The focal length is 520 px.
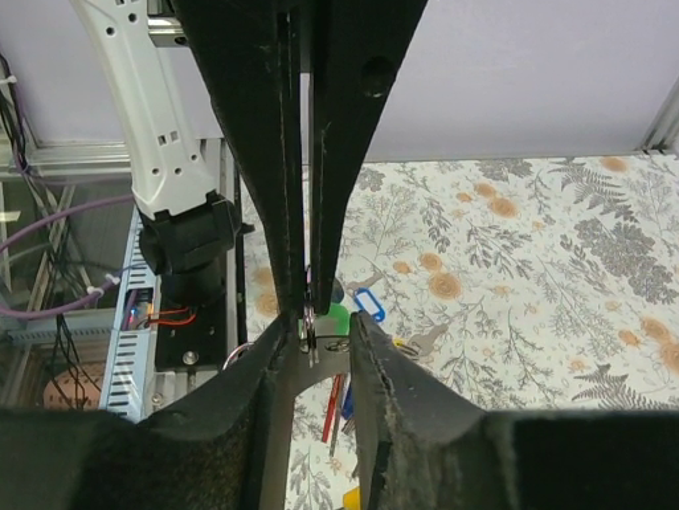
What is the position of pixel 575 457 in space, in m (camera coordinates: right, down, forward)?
(0.015, 0.013, 0.033)

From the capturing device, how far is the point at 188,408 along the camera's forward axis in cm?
7.8

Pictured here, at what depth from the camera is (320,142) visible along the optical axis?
12.0 centimetres

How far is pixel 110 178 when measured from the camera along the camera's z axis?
736 millimetres

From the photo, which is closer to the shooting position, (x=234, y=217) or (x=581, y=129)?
(x=234, y=217)

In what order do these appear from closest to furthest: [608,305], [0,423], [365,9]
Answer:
1. [0,423]
2. [365,9]
3. [608,305]

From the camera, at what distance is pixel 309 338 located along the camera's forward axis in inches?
6.13

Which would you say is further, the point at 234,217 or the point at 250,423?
the point at 234,217

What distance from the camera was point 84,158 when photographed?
731mm

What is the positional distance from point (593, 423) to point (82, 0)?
403 mm

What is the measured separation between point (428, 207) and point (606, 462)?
27.22 inches

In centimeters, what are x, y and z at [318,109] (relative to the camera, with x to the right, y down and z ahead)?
(-0.5, -3.2, 11.4)

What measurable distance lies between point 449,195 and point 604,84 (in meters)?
0.33

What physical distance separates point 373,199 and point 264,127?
23.83 inches

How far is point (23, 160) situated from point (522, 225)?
2.274 ft

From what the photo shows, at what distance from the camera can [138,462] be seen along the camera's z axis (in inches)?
1.28

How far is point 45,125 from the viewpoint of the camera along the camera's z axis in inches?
28.42

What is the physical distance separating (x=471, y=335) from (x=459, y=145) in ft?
1.31

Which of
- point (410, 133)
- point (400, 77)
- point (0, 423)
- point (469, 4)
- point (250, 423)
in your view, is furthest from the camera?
point (410, 133)

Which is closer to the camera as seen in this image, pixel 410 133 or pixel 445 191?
pixel 445 191

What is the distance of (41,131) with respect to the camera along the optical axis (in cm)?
72.7

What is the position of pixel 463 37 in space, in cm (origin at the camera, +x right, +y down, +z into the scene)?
(17.4, -30.4, 72.7)

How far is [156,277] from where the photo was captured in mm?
593
